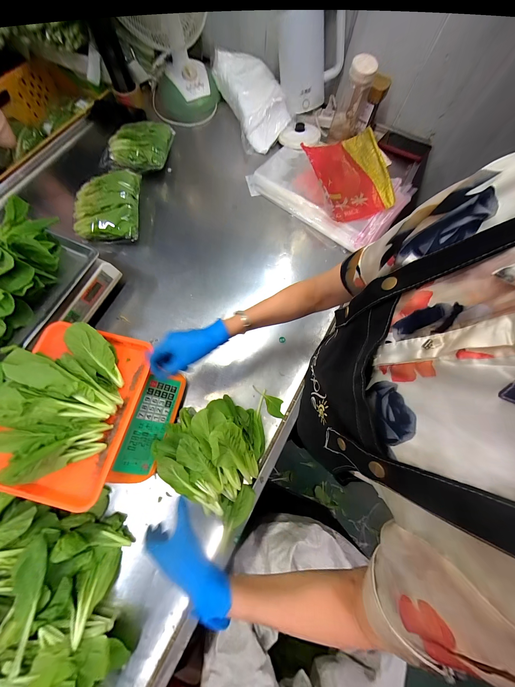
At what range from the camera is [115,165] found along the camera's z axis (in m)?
0.741

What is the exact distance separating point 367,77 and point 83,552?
50.35 inches

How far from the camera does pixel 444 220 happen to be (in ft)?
0.679

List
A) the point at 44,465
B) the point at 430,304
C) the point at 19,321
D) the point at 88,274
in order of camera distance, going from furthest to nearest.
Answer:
the point at 88,274 > the point at 19,321 > the point at 44,465 > the point at 430,304

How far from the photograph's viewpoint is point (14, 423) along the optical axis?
37.1cm

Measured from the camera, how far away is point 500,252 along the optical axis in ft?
0.568

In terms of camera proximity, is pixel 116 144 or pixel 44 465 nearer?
pixel 44 465

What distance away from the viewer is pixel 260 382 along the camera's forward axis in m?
0.569

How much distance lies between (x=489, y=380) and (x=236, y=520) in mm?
481

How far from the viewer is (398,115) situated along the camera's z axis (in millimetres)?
757

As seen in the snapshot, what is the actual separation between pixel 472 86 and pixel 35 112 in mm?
1817

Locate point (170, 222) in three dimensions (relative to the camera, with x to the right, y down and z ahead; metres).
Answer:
(-0.275, -0.382, 0.715)

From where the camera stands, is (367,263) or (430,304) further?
(367,263)

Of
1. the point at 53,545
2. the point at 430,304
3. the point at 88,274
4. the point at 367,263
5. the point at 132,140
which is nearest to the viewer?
the point at 430,304

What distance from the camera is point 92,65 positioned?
83.5 cm

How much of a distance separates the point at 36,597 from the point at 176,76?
1526 millimetres

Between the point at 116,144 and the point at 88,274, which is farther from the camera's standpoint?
the point at 116,144

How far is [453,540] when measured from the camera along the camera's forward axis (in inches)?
6.46

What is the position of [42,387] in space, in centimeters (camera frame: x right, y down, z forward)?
(-35.4, 7.3, 37.3)

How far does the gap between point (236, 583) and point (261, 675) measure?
20.93 inches

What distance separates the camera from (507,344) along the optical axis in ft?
0.500

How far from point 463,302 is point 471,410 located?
0.086 metres

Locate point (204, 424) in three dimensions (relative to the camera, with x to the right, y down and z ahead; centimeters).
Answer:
(-10.4, 15.8, 44.3)
